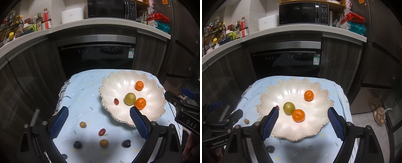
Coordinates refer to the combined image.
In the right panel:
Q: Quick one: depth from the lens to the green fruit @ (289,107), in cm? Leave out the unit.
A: 27.0
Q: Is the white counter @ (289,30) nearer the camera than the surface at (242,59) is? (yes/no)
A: Yes.
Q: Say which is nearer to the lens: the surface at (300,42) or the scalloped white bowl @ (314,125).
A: scalloped white bowl @ (314,125)
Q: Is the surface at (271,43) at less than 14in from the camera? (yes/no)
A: No.
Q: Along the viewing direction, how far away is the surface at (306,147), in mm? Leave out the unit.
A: 192
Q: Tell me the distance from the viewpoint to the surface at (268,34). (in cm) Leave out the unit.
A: 38.8
